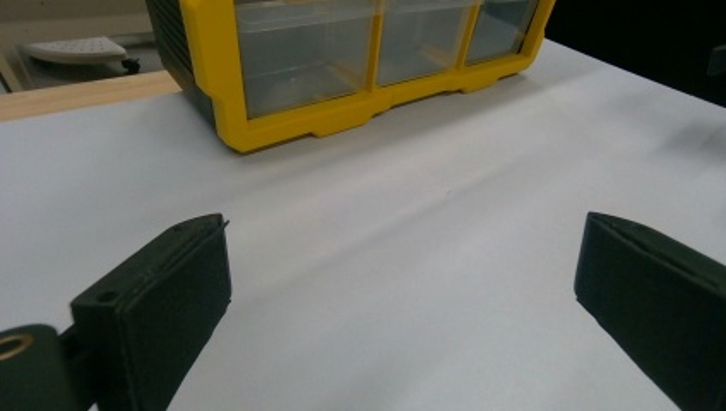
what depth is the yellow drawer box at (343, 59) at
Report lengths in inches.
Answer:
11.6 in
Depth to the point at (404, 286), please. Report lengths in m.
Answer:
0.211 m
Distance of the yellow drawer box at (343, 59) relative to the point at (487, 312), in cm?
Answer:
21.5 cm
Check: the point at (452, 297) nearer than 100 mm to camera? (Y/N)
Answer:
N
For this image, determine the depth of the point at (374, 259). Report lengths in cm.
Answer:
22.3 cm
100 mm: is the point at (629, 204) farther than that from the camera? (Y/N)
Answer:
Y
